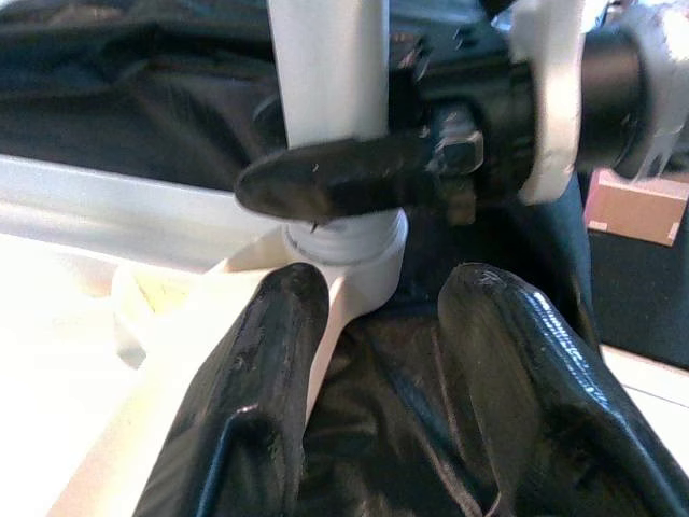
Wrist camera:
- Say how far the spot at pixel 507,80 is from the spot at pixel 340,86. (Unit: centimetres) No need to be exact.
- around 5 centimetres
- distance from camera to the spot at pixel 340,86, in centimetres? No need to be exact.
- around 14 centimetres
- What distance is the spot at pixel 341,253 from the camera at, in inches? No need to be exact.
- around 7 inches
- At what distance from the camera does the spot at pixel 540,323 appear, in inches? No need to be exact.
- around 3 inches
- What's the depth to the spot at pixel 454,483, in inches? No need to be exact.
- around 6 inches
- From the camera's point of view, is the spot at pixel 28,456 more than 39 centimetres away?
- no
